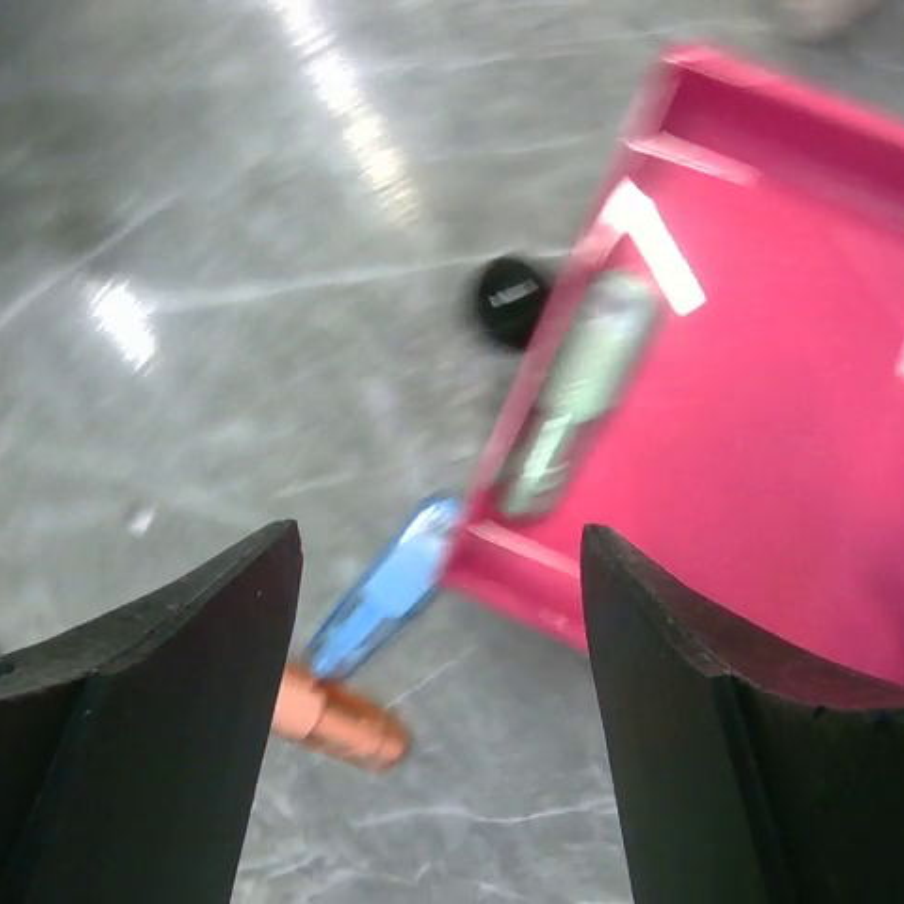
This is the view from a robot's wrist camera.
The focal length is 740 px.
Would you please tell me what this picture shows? It shows a slightly blurry view between two dark gripper fingers of a grey, veined surface, with a pink tray holding a pale green object and blue, orange and black items lying outside it.
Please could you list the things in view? In view are two dark gripper fingers, a pink tray, a pale green object, a blue object, an orange object and a round black object on a grey marbled surface.
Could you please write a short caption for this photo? A gripper reaches over a grey marbled surface towards a bright pink tray and a few small objects.
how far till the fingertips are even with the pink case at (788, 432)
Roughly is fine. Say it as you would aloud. three inches
